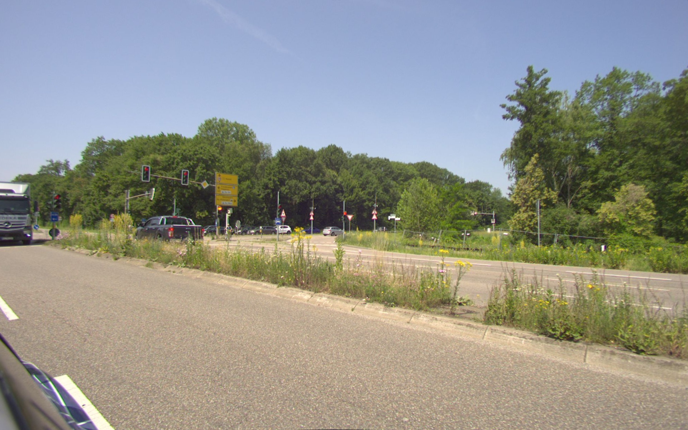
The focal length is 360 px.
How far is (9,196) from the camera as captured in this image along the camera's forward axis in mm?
21768

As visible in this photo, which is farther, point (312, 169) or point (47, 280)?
point (312, 169)

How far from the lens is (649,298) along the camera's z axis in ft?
26.8

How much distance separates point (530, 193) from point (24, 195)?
46564mm

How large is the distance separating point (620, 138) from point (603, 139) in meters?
1.85

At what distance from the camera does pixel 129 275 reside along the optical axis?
9570mm

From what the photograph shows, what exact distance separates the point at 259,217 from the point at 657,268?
69591 mm

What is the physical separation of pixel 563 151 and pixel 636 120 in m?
9.91

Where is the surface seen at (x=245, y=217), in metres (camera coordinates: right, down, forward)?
(-18.23, 0.64, 70.19)

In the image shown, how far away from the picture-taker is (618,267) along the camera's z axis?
635 inches

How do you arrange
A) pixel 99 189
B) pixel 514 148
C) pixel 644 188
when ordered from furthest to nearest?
pixel 99 189 > pixel 514 148 > pixel 644 188

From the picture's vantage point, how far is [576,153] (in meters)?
42.0

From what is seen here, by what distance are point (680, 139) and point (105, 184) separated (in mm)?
89785

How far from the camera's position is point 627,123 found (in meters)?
48.3

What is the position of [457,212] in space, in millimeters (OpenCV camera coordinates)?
(14685, -131, 44202)

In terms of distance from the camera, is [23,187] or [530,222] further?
[530,222]

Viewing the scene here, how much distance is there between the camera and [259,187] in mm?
76632

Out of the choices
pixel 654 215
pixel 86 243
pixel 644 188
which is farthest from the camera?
pixel 654 215

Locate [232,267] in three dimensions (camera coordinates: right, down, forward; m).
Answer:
(-2.54, 1.24, 8.54)

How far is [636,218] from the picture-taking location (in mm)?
34866

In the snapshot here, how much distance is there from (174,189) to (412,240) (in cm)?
4365

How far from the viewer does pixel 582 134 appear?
47.6 m

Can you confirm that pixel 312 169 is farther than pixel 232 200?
Yes
